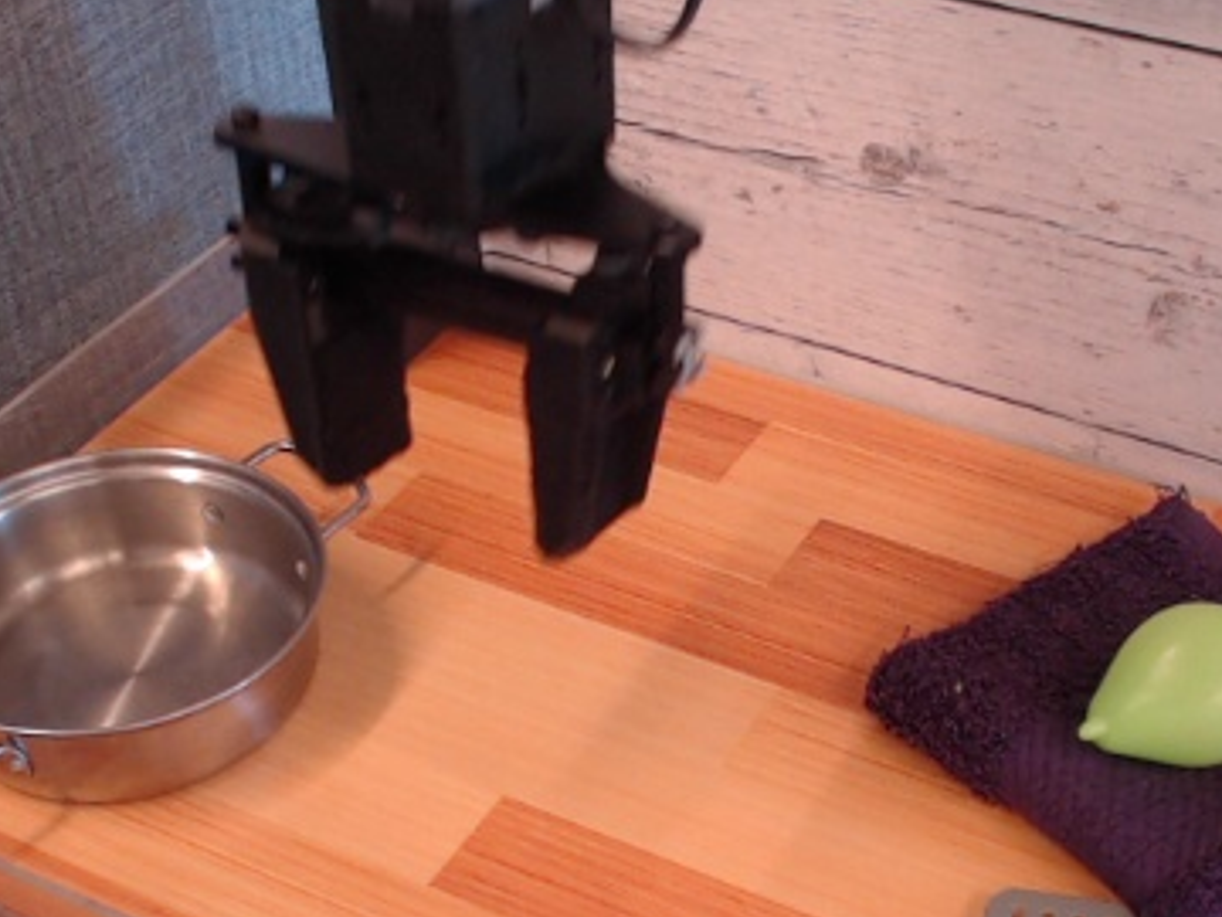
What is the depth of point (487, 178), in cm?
35.4
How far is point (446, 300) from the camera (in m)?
0.377
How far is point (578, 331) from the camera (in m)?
0.354
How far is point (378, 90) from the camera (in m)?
0.350
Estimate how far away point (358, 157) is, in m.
0.361
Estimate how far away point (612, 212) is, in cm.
35.5
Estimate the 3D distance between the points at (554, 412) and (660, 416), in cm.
2.7
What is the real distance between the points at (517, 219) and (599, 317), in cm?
2.1
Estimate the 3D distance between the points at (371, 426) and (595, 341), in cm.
7.9
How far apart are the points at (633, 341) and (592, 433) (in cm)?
1.8
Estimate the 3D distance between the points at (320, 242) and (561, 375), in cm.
6.3
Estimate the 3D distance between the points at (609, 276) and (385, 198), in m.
0.041
